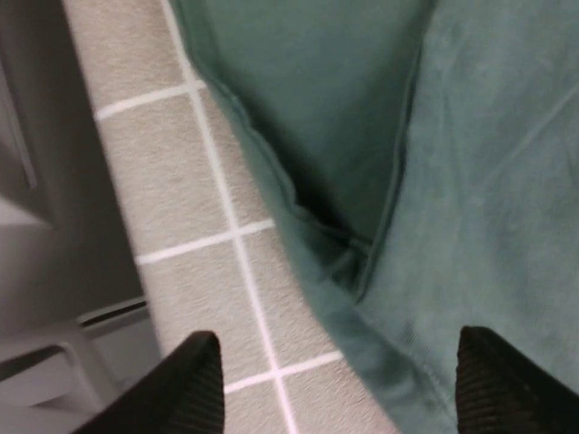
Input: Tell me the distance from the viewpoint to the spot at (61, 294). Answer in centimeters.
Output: 38.8 cm or so.
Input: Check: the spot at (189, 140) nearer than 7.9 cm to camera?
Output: No.
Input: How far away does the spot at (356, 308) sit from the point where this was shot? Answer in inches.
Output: About 6.9 in.
